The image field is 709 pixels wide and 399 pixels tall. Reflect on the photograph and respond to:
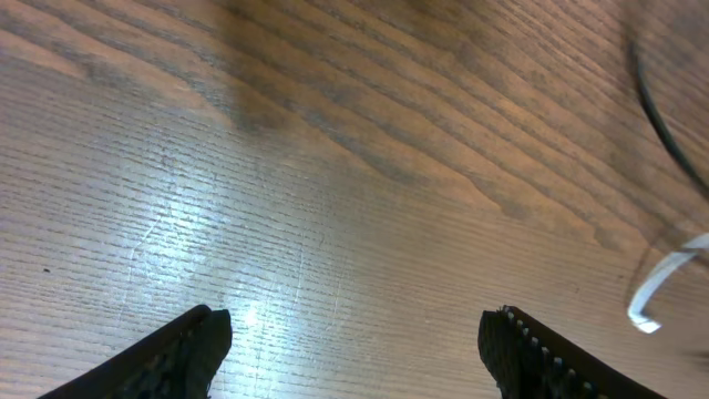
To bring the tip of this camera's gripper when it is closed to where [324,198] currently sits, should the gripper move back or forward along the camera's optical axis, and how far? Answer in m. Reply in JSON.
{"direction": "forward", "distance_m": 0.095}

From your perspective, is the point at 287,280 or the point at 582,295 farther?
the point at 582,295

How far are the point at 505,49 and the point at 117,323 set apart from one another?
248 millimetres

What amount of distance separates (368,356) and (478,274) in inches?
3.50

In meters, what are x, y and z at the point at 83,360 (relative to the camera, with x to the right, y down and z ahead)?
(-0.145, 0.085, 0.188)

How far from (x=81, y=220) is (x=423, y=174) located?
17.0 centimetres

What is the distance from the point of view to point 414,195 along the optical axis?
20.3 cm

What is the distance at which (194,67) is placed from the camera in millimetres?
156

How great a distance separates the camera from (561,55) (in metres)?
0.20

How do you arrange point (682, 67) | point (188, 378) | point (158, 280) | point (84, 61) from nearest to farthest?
point (188, 378) → point (84, 61) → point (158, 280) → point (682, 67)

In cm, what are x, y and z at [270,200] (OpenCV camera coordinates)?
(-4.4, 0.0, 18.4)

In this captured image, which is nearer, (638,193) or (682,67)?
(682,67)

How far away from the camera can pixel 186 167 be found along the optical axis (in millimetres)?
169

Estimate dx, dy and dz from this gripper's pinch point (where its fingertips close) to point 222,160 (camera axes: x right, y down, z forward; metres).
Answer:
(-0.063, -0.053, 0.076)

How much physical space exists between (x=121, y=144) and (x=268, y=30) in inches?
3.26

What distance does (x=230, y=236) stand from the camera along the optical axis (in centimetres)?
18.5

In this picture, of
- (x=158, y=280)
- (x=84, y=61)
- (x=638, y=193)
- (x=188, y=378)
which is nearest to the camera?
(x=188, y=378)

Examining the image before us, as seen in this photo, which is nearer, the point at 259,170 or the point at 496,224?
the point at 259,170

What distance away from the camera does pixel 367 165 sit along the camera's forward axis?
0.19 meters

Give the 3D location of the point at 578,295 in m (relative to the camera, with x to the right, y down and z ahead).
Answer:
(0.163, 0.070, 0.263)

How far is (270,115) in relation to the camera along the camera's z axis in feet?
0.56

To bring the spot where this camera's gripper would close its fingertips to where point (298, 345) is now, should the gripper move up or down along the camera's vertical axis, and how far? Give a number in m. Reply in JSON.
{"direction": "down", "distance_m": 0.054}

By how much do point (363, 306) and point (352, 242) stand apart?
0.147 feet

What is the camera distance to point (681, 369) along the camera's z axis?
12.95 inches

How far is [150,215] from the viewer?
0.564ft

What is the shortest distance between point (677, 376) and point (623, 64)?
30.8cm

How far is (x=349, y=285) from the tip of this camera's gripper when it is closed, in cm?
11.8
